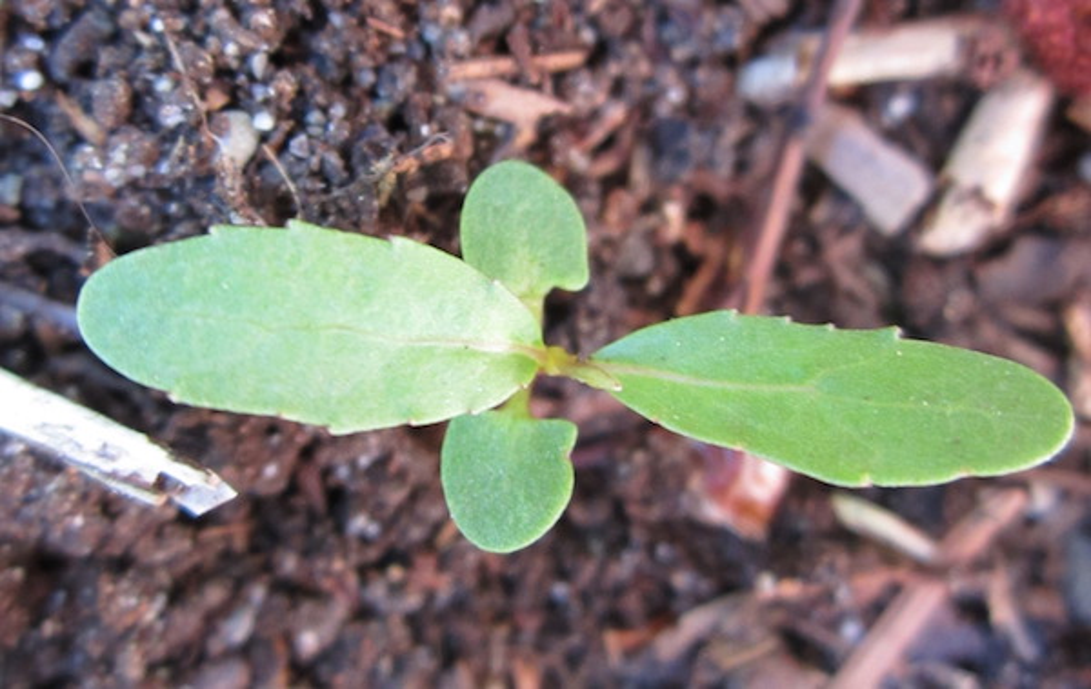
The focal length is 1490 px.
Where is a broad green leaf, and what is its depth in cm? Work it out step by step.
Position in the image: (839, 399)
Opposite edges: (591, 359), (1071, 431)
Apparent span = √((1071 − 591)² + (431 − 359)²) = 485 px
True span ≈ 2.2 cm
Depth = focal length × true span / apparent span = 1490 × 2.2 / 485 = 6.8 cm
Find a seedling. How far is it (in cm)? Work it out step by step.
Position in the image: (493, 351)
Opposite edges: (86, 300), (1068, 431)
Apparent span = √((1068 − 86)² + (431 − 300)²) = 991 px
True span ≈ 4.5 cm
Depth = focal length × true span / apparent span = 1490 × 4.5 / 991 = 6.8 cm
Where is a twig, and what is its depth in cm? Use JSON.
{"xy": [513, 66], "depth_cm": 8.1}
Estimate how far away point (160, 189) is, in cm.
7.5
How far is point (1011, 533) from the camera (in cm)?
9.2
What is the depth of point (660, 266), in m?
0.087
